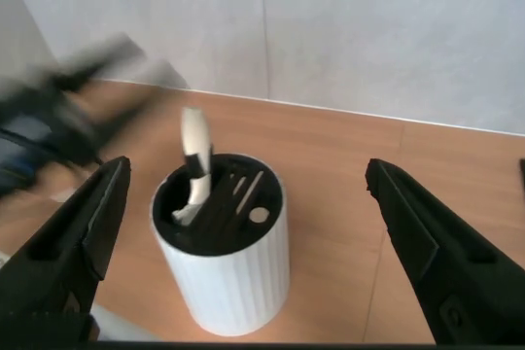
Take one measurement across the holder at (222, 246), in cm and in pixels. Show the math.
True span ≈ 12.9 cm
Edges: (171, 270), (286, 218)
Apparent span = √((286 - 171)² + (270 - 218)²) = 126 px
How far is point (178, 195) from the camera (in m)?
0.364
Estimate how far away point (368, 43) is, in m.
0.599
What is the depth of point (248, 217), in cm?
32.0
